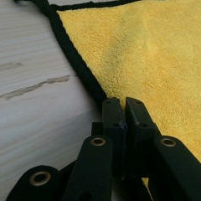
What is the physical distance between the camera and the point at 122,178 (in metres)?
0.088

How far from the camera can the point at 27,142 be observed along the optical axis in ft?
0.378

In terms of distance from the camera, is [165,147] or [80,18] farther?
[80,18]

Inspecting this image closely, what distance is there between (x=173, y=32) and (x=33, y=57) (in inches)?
5.63

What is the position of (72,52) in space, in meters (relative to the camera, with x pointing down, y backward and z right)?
(-0.040, -0.153, -0.023)

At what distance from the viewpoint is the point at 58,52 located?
155 mm

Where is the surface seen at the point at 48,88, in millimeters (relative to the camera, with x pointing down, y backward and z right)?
(-9, -137, -38)

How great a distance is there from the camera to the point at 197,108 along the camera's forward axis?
140mm

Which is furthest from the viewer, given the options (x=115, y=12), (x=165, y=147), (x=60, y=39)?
(x=115, y=12)

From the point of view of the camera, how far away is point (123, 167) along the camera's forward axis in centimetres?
8.4

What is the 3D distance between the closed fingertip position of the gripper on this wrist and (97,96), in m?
0.023

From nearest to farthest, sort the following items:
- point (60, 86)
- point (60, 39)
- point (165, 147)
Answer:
1. point (165, 147)
2. point (60, 86)
3. point (60, 39)

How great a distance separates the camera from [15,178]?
0.105m

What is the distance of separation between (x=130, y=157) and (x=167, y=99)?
7.2 cm

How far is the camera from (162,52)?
0.172m

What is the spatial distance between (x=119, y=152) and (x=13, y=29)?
5.66 inches

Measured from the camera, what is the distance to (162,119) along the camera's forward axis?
0.123m

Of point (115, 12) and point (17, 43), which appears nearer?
point (17, 43)

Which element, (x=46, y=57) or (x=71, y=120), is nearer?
(x=71, y=120)

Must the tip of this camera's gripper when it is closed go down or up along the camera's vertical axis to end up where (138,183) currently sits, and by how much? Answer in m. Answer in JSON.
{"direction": "down", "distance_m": 0.033}

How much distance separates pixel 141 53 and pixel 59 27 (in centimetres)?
7.7

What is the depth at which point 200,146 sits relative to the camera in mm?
115

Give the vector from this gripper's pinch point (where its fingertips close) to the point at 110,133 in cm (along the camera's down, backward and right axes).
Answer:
(0.7, 3.5, -0.8)

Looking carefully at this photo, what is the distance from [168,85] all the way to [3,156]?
5.15 inches

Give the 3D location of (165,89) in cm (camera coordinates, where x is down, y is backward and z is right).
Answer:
(-0.9, -14.6, 5.3)

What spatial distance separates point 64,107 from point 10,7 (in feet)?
0.390

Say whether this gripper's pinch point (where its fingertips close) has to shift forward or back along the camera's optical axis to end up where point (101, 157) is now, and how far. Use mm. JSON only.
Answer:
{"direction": "back", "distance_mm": 51}
